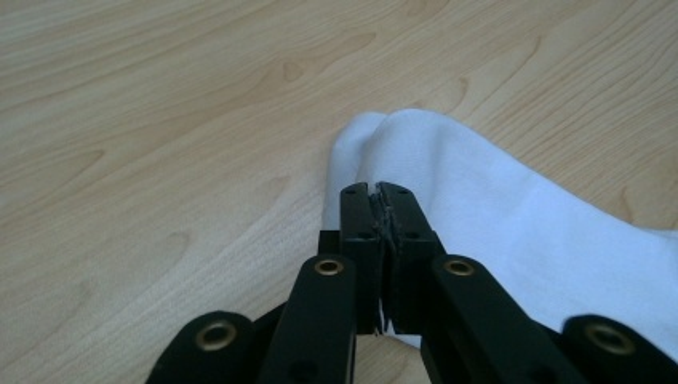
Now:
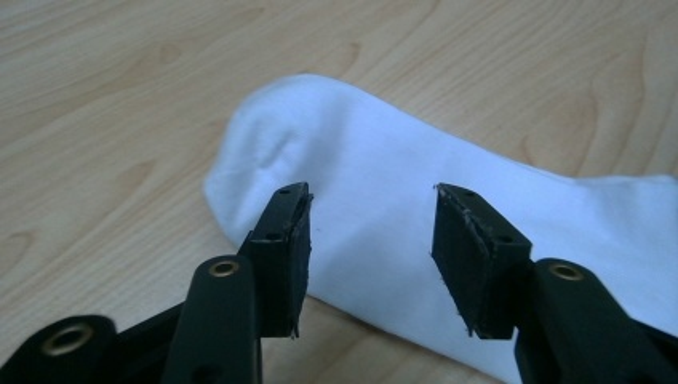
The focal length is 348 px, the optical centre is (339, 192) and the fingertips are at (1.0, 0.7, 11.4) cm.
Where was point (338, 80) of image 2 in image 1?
[447, 116]
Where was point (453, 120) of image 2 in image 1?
[556, 165]
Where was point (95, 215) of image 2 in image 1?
[241, 223]
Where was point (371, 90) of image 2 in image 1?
[479, 129]
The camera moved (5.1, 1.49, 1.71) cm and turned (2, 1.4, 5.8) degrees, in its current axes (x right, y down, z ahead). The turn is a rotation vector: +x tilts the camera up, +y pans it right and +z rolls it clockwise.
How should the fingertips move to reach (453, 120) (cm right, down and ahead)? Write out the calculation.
In image 1: (556, 165)
Lens distortion: small
Corrected for the turn = (556, 165) rotated by (-2, -1.4, -5.8) degrees = (541, 157)
Parallax in x = 541 − 453 = 88 px
Pixels from centre = 541 − 339 = 202 px
Depth = (focal length × move right − pixels from centre × move ahead) / parallax = (348 × 5.1 − 202 × 1.71) / 88 = (1774.8 − 345.42) / 88 = 1429.38 / 88 = 16.2 cm
Right of the camera = (x − centre x) × depth / focal length = (453 − 339) × 16.2 / 348 = 5.3 cm
Down from the camera = (y − centre y) × depth / focal length = (120 − 192) × 16.2 / 348 = -3.4 cm
Offset = (right, down, depth) − fingertips = (5.3, -3.4, 16.2) − (1.0, 0.7, 11.4) = (4.3, -4.1, 4.8) cm
Is that point where the fingertips would close? no
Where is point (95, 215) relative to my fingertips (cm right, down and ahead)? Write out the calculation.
In image 1: (241, 223)
Lens distortion: small
Corrected for the turn = (241, 223) rotated by (-2, -1.4, -5.8) degrees = (236, 246)
Parallax in x = 236 − 95 = 141 px
Pixels from centre = 236 − 339 = -103 px
Depth = (focal length × move right − pixels from centre × move ahead) / parallax = (348 × 5.1 − (-103) × 1.71) / 141 = (1774.8 − (-176.13)) / 141 = 1950.93 / 141 = 13.8 cm
Right of the camera = (x − centre x) × depth / focal length = (95 − 339) × 13.8 / 348 = -9.7 cm
Down from the camera = (y − centre y) × depth / focal length = (215 − 192) × 13.8 / 348 = 0.9 cm
Offset = (right, down, depth) − fingertips = (-9.7, 0.9, 13.8) − (1.0, 0.7, 11.4) = (-10.7, 0.2, 2.4) cm
Is that point where the fingertips would close? no
